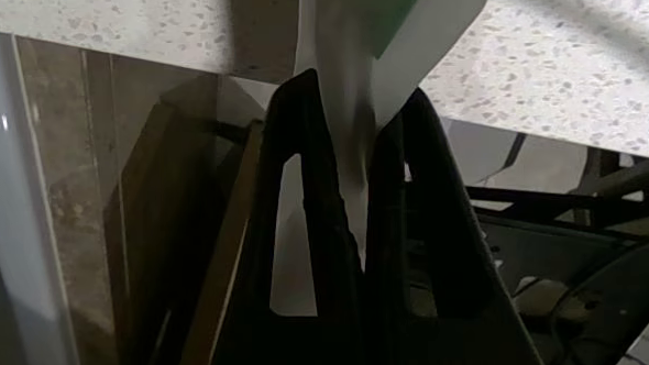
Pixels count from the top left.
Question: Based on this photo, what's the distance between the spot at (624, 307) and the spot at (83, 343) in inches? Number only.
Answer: 25.0

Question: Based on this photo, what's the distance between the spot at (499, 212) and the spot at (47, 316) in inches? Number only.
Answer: 23.4

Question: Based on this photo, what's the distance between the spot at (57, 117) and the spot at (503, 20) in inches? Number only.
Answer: 17.1

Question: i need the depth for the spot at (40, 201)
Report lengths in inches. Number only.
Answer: 26.7

